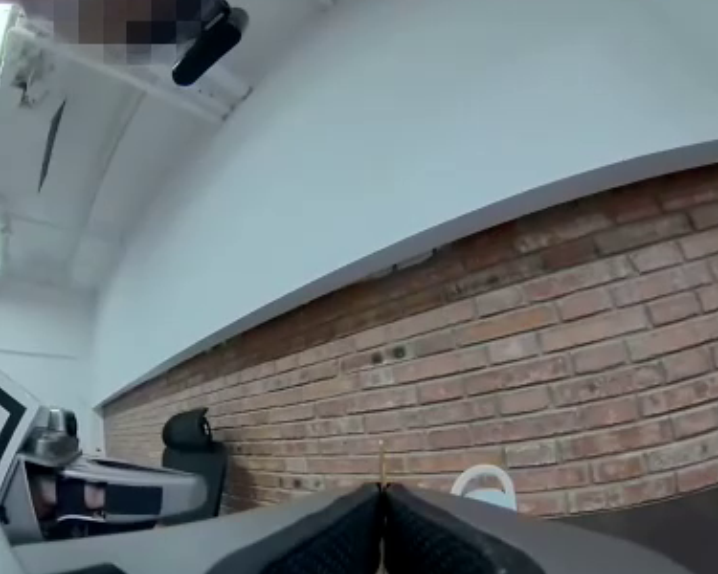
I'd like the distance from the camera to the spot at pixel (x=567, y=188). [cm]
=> 49.1 cm
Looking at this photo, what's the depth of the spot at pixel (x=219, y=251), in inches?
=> 45.7 in
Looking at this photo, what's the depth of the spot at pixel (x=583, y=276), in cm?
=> 51.2 cm
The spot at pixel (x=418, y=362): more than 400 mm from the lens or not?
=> Yes
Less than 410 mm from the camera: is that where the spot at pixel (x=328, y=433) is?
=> No
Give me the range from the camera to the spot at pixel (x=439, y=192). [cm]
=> 62.2 cm
